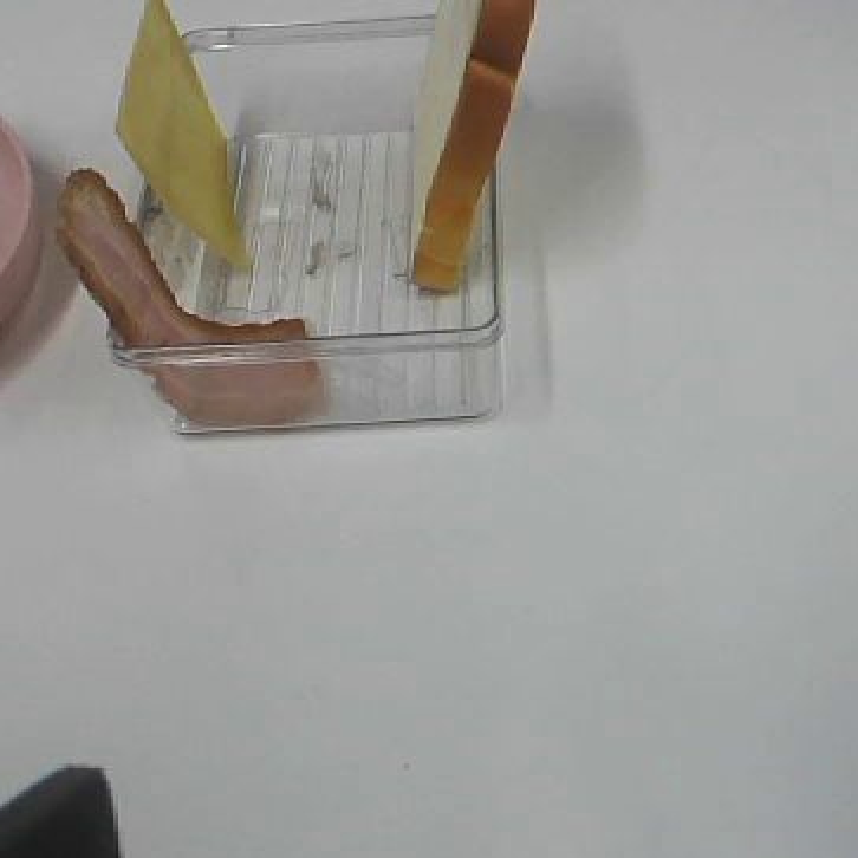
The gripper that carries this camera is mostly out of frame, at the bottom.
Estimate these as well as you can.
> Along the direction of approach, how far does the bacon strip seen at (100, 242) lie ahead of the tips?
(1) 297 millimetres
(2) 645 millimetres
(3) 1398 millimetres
1
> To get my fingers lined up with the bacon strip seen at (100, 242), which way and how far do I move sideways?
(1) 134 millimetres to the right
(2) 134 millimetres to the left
2
